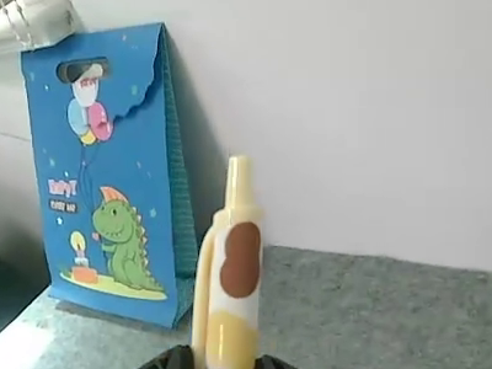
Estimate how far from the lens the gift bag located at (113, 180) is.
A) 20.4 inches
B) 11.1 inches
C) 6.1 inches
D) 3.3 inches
A

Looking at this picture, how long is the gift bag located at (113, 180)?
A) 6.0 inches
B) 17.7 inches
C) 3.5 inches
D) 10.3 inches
D

